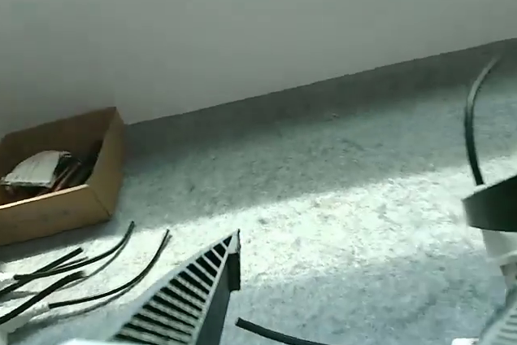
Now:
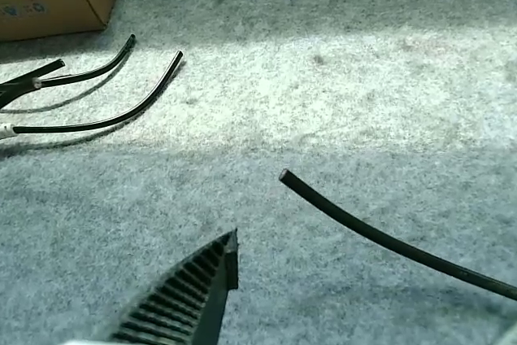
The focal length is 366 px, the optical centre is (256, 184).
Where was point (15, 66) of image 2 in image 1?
[43, 256]
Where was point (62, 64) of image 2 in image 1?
[81, 250]
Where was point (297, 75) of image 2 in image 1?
[249, 233]
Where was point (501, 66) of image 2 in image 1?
[374, 209]
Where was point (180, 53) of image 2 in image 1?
[167, 230]
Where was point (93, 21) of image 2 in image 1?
[103, 215]
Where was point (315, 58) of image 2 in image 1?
[260, 220]
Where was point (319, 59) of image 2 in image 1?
[262, 221]
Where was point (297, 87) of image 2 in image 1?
[249, 242]
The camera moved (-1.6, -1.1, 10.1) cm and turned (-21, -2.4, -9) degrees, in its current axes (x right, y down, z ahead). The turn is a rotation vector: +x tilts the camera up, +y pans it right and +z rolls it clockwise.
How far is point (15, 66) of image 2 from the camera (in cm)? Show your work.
Same point in image 1: (43, 256)
Lens distortion: small
Corrected for the turn = (43, 256) rotated by (21, 2.4, 9) degrees = (63, 88)
Disparity in x = 63 - 15 = 48 px
Pixels from centre = 63 - 256 = -193 px
Depth = (focal length * move right - pixels from centre * move ahead) / disparity = (366 * (-1.6) - (-193) * 10.1) / 48 = (-585.6 - (-1949.3)) / 48 = 1363.7 / 48 = 28.4 cm
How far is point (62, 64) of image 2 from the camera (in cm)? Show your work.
Same point in image 1: (81, 250)
Lens distortion: small
Corrected for the turn = (81, 250) rotated by (21, 2.4, 9) degrees = (100, 88)
Disparity in x = 100 - 62 = 38 px
Pixels from centre = 100 - 256 = -156 px
Depth = (focal length * move right - pixels from centre * move ahead) / disparity = (366 * (-1.6) - (-156) * 10.1) / 38 = (-585.6 - (-1575.6)) / 38 = 990 / 38 = 26.1 cm
